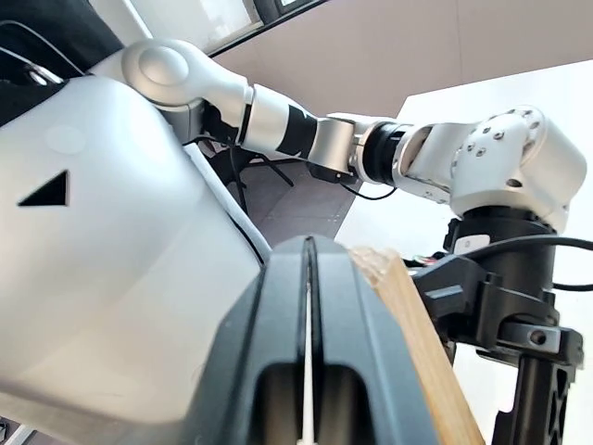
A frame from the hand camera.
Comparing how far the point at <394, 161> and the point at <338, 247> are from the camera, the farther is the point at <394, 161>.
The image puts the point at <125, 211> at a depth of 18.8 centimeters.
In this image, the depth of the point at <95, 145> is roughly 18.4 centimeters.
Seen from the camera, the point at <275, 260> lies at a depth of 7.9 centimeters.
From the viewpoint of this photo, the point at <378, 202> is 48.9 centimeters away.
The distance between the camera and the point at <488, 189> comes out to 15.9 centimeters.
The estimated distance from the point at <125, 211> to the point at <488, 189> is 22.5 centimeters.
